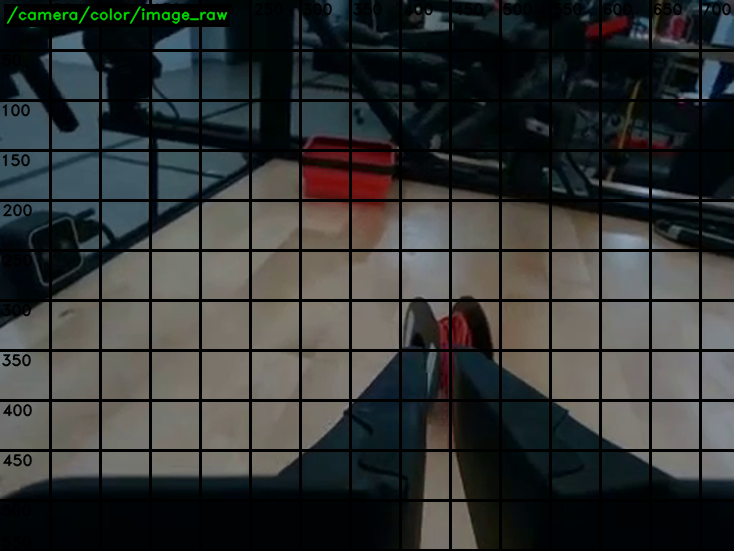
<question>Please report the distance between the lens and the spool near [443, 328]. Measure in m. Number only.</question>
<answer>0.301</answer>
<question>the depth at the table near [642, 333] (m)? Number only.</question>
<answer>0.433</answer>
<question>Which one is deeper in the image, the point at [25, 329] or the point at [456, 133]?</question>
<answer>point at [456, 133]</answer>
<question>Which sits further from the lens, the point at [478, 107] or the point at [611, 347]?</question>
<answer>point at [478, 107]</answer>
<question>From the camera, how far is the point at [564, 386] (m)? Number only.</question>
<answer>0.359</answer>
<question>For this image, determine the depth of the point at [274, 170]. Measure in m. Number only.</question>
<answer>0.717</answer>
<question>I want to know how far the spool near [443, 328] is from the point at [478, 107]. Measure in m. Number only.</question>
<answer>0.345</answer>
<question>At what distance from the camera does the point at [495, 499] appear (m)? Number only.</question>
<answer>0.076</answer>
